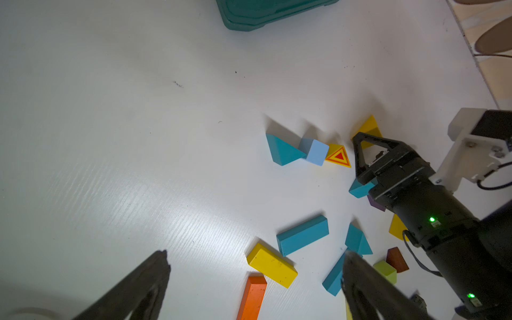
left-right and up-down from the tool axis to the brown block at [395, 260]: 0.296 meters right, then 0.261 meters down
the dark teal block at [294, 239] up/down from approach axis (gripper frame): 0.145 meters down
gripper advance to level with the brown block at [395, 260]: 0.184 meters
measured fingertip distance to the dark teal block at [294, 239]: 0.208 meters
